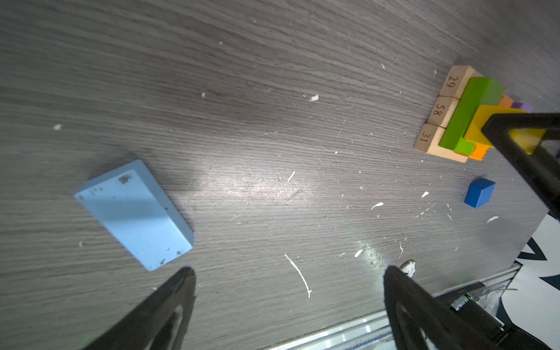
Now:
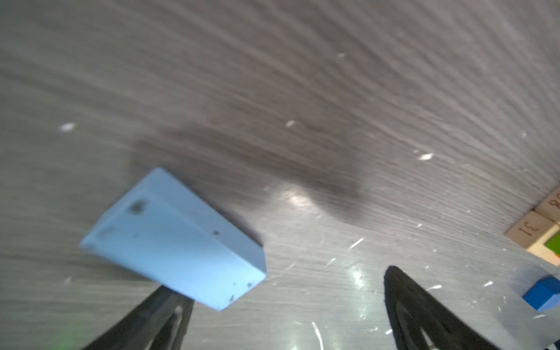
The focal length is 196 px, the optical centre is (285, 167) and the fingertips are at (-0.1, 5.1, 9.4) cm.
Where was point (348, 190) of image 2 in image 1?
[265, 135]
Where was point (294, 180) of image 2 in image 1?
[221, 134]
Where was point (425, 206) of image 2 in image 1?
[333, 136]
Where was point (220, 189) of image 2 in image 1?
[170, 152]
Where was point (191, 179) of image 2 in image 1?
[147, 148]
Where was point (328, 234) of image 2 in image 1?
[264, 172]
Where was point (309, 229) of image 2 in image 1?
[247, 170]
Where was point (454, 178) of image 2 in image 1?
[345, 109]
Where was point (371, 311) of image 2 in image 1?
[331, 235]
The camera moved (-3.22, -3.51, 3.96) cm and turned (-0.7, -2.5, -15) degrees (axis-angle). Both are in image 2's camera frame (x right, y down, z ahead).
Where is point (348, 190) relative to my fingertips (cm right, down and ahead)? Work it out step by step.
Match in image 1: (265, 135)
Lens distortion: small
With the camera's turn undone = (265, 135) rotated by (0.7, 2.5, 15) degrees = (283, 130)
Parallax in x = 283 - 348 = -65 px
Pixels from centre = 283 - 285 = -2 px
Depth = (focal length × move right - pixels from centre × move ahead) / parallax = (196 × (-3.22) - (-2) × 3.96) / (-65) = (-631.12 - (-7.92)) / (-65) = -623.2 / (-65) = 9.6 cm
Right of the camera = (x - centre x) × depth / focal length = (348 - 285) × 9.6 / 196 = 3.1 cm
Down from the camera = (y - centre y) × depth / focal length = (190 - 167) × 9.6 / 196 = 1.1 cm
From the fingertips = (right, down, depth) - fingertips = (3.1, 1.1, 9.6) - (-0.1, 5.1, 9.4) = (3.2, -4.0, 0.2) cm
Between the fingers? no
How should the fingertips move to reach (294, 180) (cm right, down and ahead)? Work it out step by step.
Match in image 1: (221, 134)
Lens distortion: small
With the camera's turn undone = (221, 134) rotated by (0.7, 2.5, 15) degrees = (241, 118)
Parallax in y = 118 - 180 = -62 px
Pixels from centre = 118 - 167 = -49 px
Depth = (focal length × move down - pixels from centre × move ahead) / parallax = (196 × (-3.51) - (-49) × 3.96) / (-62) = (-687.96 - (-194.04)) / (-62) = -493.92 / (-62) = 8.0 cm
Right of the camera = (x - centre x) × depth / focal length = (294 - 285) × 8.0 / 196 = 0.4 cm
Down from the camera = (y - centre y) × depth / focal length = (180 - 167) × 8.0 / 196 = 0.5 cm
From the fingertips = (right, down, depth) - fingertips = (0.4, 0.5, 8.0) - (-0.1, 5.1, 9.4) = (0.5, -4.6, -1.4) cm
Between the fingers? no
